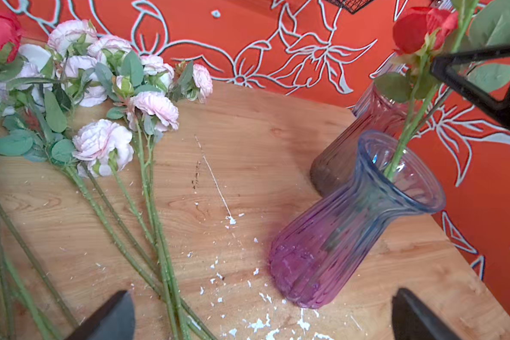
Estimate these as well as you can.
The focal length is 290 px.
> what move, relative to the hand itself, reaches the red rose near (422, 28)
18.9 cm to the right; 4.6 cm up; 29.1 cm forward
